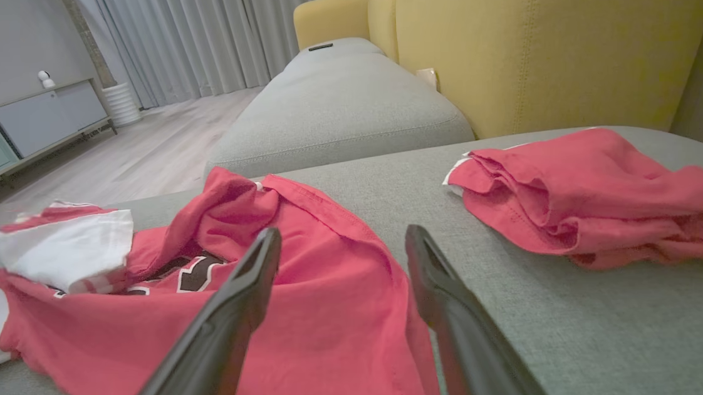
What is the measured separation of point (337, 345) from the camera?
0.156 meters

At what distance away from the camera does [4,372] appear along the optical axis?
0.582 ft

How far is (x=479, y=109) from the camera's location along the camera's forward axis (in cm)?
62.8

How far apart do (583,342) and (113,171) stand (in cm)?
222.8

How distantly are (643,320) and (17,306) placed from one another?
39.8cm

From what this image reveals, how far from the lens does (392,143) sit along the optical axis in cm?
59.9

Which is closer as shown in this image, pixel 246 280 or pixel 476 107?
pixel 246 280

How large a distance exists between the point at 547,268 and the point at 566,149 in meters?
0.103

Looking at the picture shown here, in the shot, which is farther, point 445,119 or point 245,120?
point 245,120

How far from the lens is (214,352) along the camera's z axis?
6.1 centimetres

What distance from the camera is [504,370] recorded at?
0.060m

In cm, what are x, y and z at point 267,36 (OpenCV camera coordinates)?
(-89.6, -171.0, 330.9)

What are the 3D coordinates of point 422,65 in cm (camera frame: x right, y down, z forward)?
(23.2, -43.2, 103.9)

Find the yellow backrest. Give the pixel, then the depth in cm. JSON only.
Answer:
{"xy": [539, 42], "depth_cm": 47.5}

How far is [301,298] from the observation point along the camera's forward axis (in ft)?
0.550

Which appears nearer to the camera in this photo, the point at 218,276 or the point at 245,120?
the point at 218,276

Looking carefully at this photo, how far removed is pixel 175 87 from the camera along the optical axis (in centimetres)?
348.8

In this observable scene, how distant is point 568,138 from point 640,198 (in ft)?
0.401
